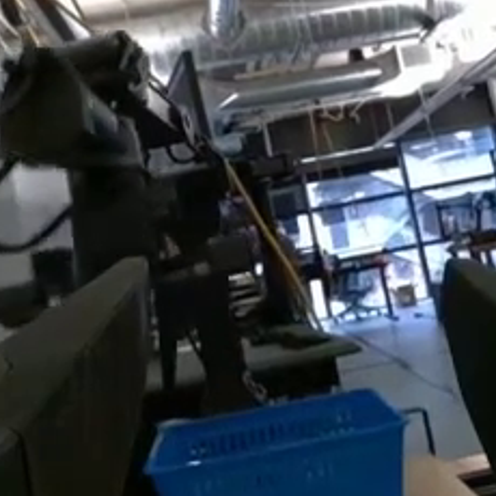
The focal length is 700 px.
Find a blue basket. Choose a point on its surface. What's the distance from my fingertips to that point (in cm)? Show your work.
Where the fingertips would meet: at (308, 283), depth ≈ 10.9 cm
Blue basket: at (277, 475), depth ≈ 40.4 cm
Forward = object depth − fingertip depth = 40.4 − 10.9 = 29.5 cm
Right of the fingertips ≈ 1.1 cm
Down from the fingertips ≈ 16.2 cm
Straight-line distance = √(forward² + right² + down²) = √(29.5² + 1.1² + 16.2²) = 33.7 cm
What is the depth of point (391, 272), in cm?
535.5
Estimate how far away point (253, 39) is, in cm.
451.0
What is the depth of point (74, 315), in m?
0.08
